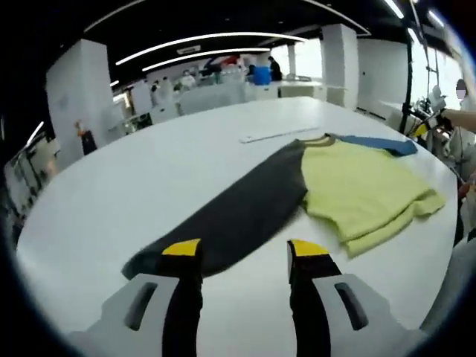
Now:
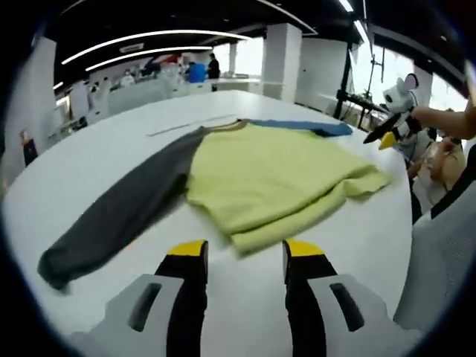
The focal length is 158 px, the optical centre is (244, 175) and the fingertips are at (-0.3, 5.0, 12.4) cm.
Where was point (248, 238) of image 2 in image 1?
[354, 246]
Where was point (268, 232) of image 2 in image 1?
[366, 241]
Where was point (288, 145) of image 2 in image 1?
[371, 165]
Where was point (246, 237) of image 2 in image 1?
[353, 245]
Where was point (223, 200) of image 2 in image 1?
[337, 213]
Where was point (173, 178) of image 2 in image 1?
[292, 192]
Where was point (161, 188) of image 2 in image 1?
[281, 200]
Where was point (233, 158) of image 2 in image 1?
[334, 175]
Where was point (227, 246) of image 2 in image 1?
[341, 251]
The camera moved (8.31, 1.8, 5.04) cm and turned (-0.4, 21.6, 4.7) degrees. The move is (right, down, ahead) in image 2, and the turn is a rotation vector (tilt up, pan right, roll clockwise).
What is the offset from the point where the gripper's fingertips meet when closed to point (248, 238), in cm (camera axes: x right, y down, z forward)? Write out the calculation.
Match in image 1: (354, 246)
Lens distortion: too large to triangulate
Depth by eye: about 15.3 cm
Right of the camera: about 0.4 cm
Down from the camera: about 6.4 cm
Offset = (right, down, depth) - fingertips = (0.4, 6.4, 15.3) - (-0.3, 5.0, 12.4) = (0.7, 1.4, 2.9) cm
If I closed now, would that point be between the fingertips? no
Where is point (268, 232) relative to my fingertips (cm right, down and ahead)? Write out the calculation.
Match in image 1: (366, 241)
Lens distortion: too large to triangulate
Depth by eye: about 16.0 cm
Right of the camera: about 2.5 cm
Down from the camera: about 6.1 cm
Offset = (right, down, depth) - fingertips = (2.5, 6.1, 16.0) - (-0.3, 5.0, 12.4) = (2.8, 1.1, 3.6) cm
If I closed now, would that point be between the fingertips? no
